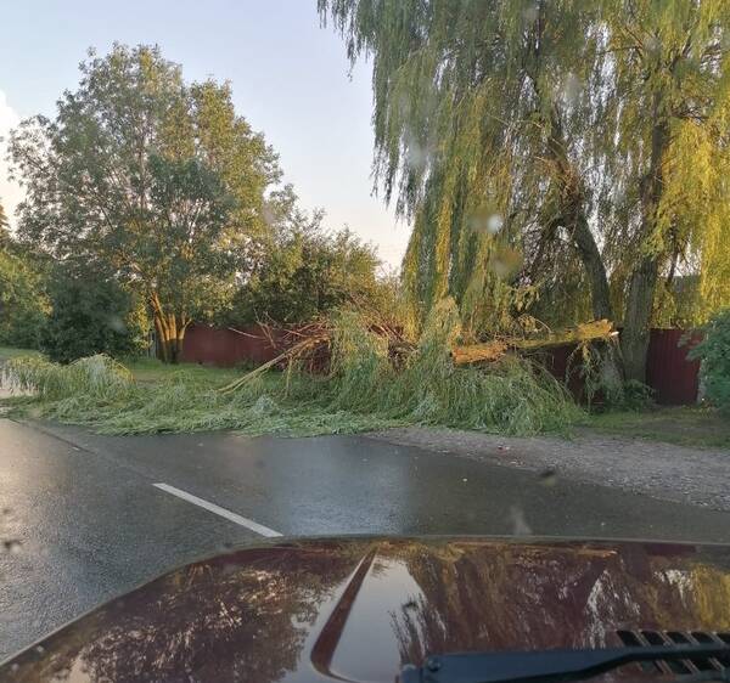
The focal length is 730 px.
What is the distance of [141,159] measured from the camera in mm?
28172

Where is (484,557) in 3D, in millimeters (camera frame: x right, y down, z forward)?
(444, 801, 2691)

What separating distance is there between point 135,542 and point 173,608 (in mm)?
3680

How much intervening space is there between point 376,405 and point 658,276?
6.84 m

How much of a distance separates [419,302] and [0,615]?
36.5 feet

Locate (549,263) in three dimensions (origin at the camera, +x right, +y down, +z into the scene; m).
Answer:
(3.99, -1.70, 15.70)

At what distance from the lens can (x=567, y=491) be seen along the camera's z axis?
25.0 feet

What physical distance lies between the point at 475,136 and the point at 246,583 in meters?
12.3

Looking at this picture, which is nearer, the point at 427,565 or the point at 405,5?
the point at 427,565

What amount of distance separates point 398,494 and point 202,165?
21435mm

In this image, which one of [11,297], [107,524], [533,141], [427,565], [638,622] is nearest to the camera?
[638,622]

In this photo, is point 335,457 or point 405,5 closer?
point 335,457

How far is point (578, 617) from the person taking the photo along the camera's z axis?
2.03 meters

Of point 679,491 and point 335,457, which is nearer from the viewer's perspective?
point 679,491

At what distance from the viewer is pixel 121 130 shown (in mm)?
27969

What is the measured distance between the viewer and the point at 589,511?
6.77 metres

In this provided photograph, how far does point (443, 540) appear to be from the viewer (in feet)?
10.1

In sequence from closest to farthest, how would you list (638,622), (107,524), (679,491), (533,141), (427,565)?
1. (638,622)
2. (427,565)
3. (107,524)
4. (679,491)
5. (533,141)

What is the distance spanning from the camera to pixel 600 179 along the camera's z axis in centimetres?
1510

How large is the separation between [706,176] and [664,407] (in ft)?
16.9

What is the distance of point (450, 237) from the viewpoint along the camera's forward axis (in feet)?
46.1

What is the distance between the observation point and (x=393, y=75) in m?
14.4

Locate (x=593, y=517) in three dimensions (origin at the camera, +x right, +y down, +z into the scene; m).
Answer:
(2.06, 1.59, 6.55)
